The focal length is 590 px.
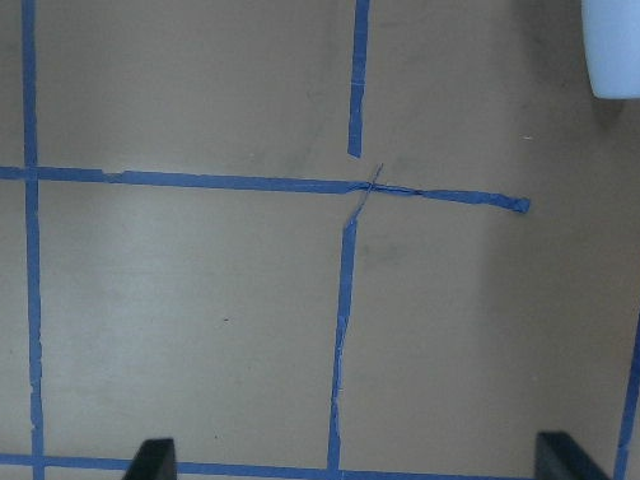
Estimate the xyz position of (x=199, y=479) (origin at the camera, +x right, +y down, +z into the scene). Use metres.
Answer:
(-0.100, 0.199, 0.489)

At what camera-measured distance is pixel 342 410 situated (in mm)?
481

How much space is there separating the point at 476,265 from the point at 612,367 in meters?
0.14

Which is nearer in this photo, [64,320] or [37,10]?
[37,10]

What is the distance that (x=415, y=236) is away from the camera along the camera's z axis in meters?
0.46

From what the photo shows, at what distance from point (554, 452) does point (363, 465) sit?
0.38 m

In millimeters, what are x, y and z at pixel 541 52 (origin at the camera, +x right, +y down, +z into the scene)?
(163, -138, 439)

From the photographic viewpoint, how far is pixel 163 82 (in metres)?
0.44

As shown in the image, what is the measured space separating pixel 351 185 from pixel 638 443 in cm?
31.8

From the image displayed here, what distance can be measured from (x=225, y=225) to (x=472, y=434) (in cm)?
26.2

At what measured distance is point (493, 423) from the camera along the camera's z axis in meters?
0.48

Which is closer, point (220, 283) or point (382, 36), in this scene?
point (382, 36)

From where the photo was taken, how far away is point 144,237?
455mm

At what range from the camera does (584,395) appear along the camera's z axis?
482 millimetres

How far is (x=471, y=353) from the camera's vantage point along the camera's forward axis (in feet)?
1.56

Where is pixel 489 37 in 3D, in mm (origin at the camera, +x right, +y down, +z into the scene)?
(124, -149, 436)

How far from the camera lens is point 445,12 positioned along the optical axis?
17.00 inches

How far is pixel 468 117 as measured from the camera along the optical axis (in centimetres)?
44.5

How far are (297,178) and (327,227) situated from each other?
0.04 metres

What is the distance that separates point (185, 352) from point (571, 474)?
1.255 ft
